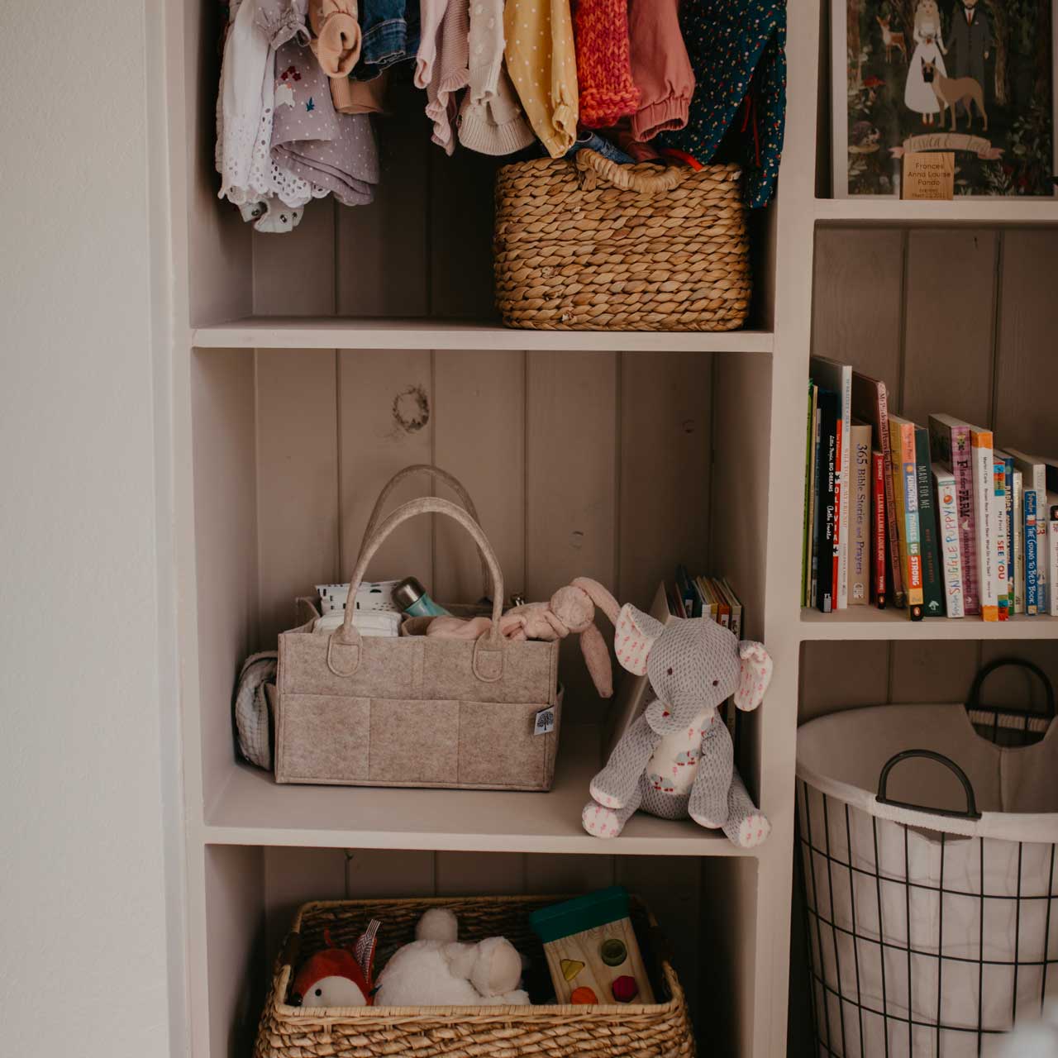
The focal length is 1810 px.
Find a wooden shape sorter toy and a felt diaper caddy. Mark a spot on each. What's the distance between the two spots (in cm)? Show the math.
Wooden shape sorter toy: at (593, 949), depth ~ 226.1 cm
Felt diaper caddy: at (417, 696), depth ~ 211.5 cm
Gap in the image plane ~ 39.1 cm
Depth gap = 226.1 - 211.5 = 14.6 cm
Total distance = sqrt(gap in the image plane**2 + depth gap**2) = sqrt(39.1**2 + 14.6**2) = 41.7 cm
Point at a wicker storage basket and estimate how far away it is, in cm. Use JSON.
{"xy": [619, 245], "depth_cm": 196.6}
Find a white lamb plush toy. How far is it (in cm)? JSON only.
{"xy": [450, 969], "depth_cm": 221.4}
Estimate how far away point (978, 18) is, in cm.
213.0
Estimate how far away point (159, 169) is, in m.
1.91
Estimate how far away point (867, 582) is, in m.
2.09
